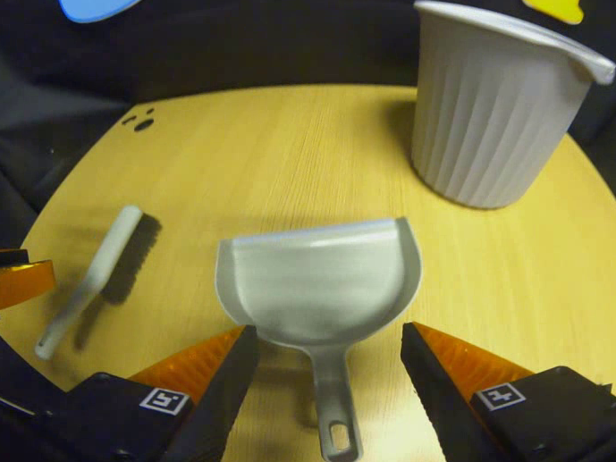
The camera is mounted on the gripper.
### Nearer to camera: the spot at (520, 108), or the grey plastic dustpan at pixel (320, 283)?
the spot at (520, 108)

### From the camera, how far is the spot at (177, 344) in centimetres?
26.1cm

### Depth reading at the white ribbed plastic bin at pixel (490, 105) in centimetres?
19.9cm

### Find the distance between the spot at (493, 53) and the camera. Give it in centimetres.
15.2cm

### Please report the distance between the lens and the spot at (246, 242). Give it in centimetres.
31.4cm

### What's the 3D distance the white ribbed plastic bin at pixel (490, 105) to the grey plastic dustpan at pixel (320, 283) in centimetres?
26.2cm

